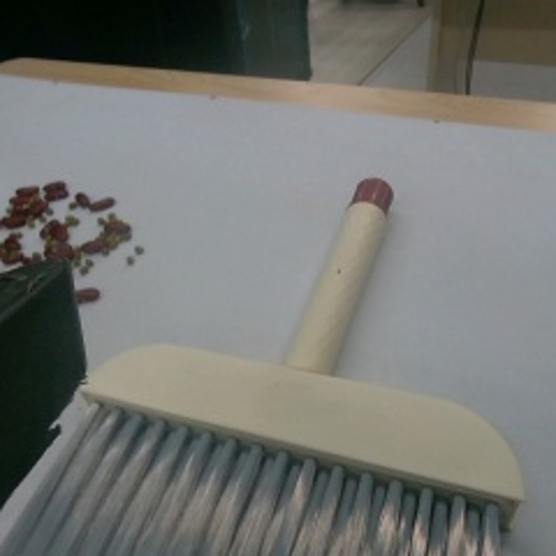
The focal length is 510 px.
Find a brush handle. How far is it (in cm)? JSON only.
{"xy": [311, 355], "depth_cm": 20.9}
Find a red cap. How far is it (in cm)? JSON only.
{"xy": [376, 193], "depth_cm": 27.9}
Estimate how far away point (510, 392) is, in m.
0.196
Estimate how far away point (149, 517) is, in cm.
17.2
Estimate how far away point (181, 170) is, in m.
0.360
